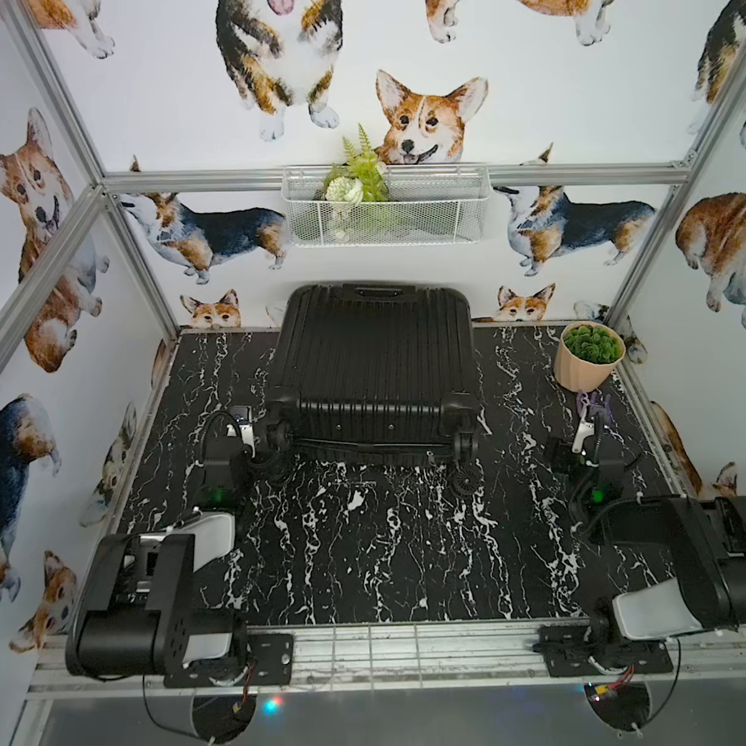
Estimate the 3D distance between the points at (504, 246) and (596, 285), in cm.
28.5
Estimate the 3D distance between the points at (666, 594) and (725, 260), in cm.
67.1
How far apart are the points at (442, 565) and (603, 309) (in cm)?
82.9
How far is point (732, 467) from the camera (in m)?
0.890
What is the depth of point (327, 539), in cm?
88.5
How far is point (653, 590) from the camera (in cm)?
58.0
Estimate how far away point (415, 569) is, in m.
0.850
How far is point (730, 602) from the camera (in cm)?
44.4
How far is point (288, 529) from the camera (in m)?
0.895
